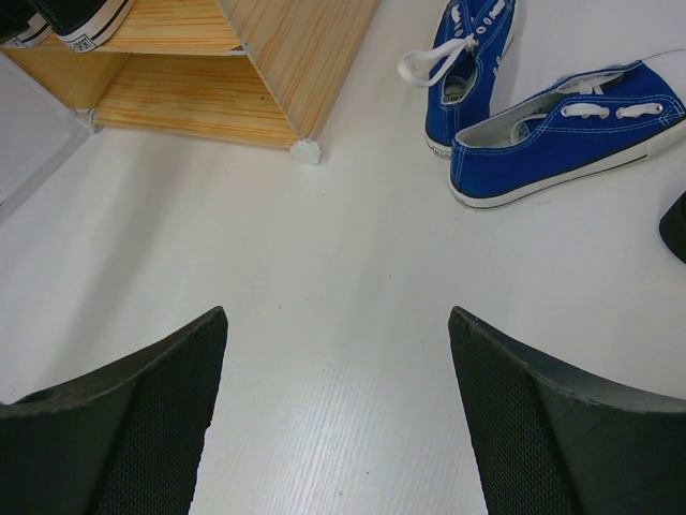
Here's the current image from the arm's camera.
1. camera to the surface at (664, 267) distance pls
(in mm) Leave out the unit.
350
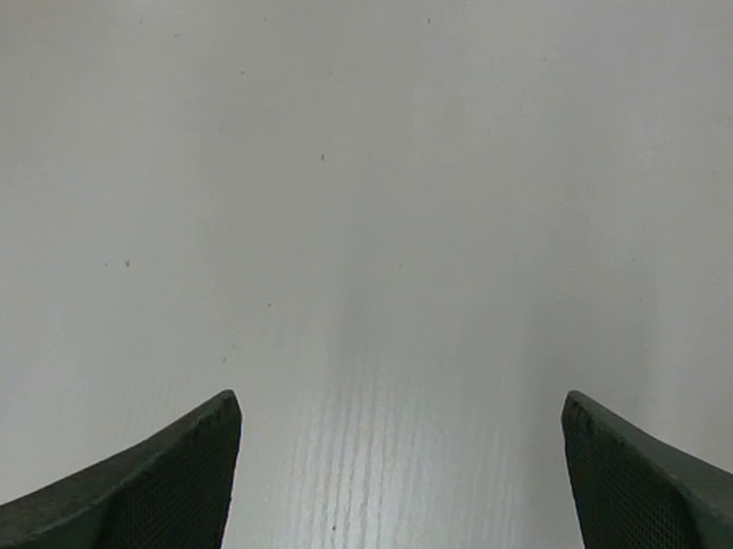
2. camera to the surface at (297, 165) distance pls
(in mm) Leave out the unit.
330
